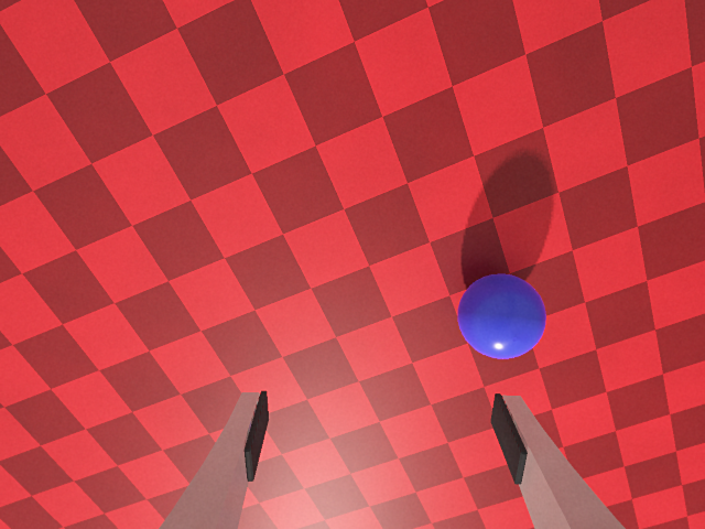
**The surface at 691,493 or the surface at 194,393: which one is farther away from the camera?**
the surface at 691,493

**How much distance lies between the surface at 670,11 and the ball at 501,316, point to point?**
14.0 cm

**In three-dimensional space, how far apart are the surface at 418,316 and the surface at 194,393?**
13.2 cm

